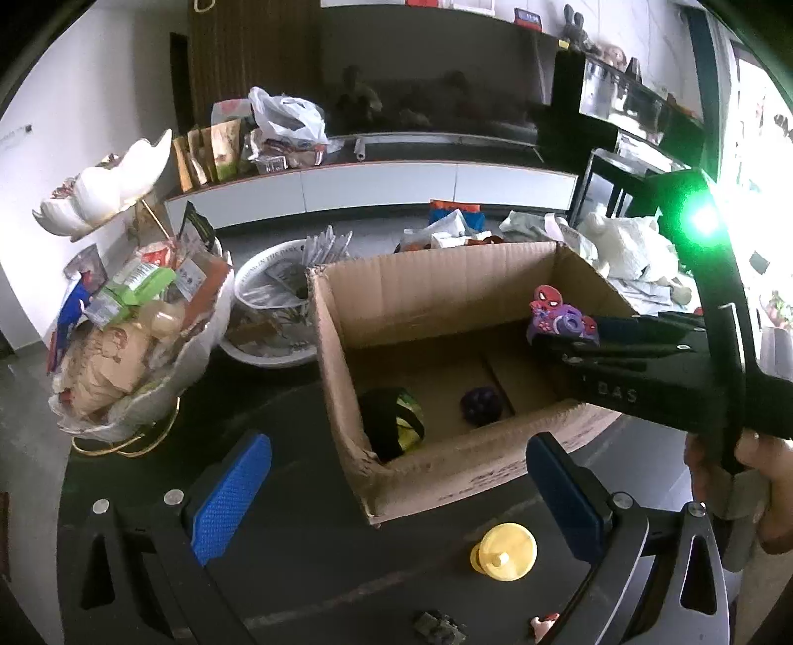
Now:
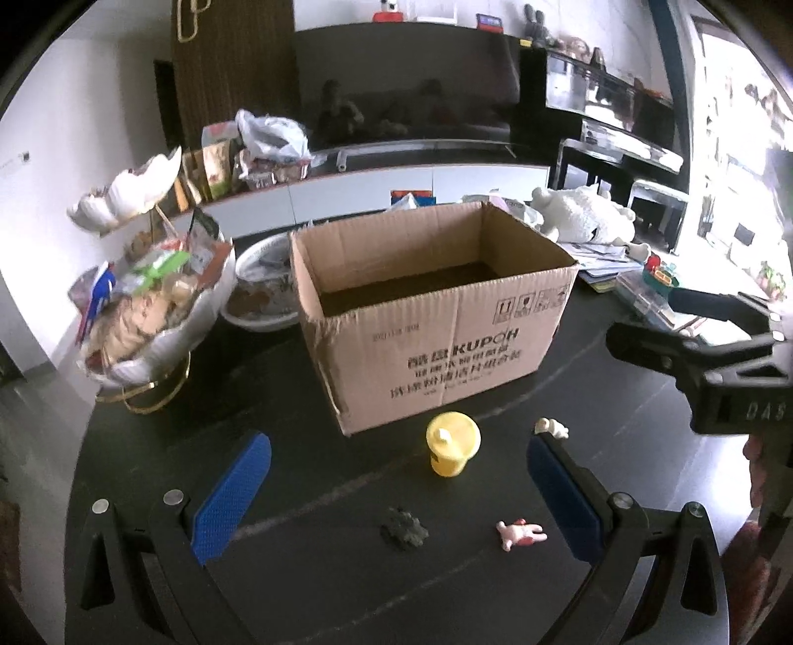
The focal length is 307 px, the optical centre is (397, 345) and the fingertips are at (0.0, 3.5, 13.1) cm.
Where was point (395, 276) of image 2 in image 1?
[446, 332]
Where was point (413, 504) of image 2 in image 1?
[449, 605]
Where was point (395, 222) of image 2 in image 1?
[454, 263]
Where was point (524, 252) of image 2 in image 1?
[593, 304]
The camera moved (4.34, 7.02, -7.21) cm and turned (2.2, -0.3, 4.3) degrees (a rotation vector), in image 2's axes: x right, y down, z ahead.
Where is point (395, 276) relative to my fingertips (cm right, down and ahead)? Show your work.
In image 1: (446, 332)
Lens distortion: small
With the camera's turn undone = (446, 332) rotated by (-2.2, 0.3, -4.3) degrees = (447, 340)
Parallax in y = 340 - 276 = 64 px
Pixels from centre = 340 - 345 = -5 px
Depth = (focal length * move down - pixels from centre * move ahead) / parallax = (307 * 7.02 - (-5) * (-7.21)) / 64 = (2155.14 - 36.05) / 64 = 2119.09 / 64 = 33.1 cm
Right of the camera ≈ -0.3 cm
Down from the camera ≈ -7.6 cm
Offset = (right, down, depth) - fingertips = (-0.3, -7.6, 33.1) - (0.0, 3.5, 13.1) = (-0.3, -11.1, 20.0) cm
Would the fingertips close on that exact spot? no
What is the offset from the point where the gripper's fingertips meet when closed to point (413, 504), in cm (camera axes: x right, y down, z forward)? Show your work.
In image 1: (449, 605)
Lens distortion: too large to triangulate
Depth ≈ 24.0 cm
Right of the camera ≈ 1.4 cm
Down from the camera ≈ 13.8 cm
Offset = (right, down, depth) - fingertips = (1.4, 13.8, 24.0) - (0.0, 3.5, 13.1) = (1.4, 10.3, 10.9) cm
Would the fingertips close on that exact spot? no
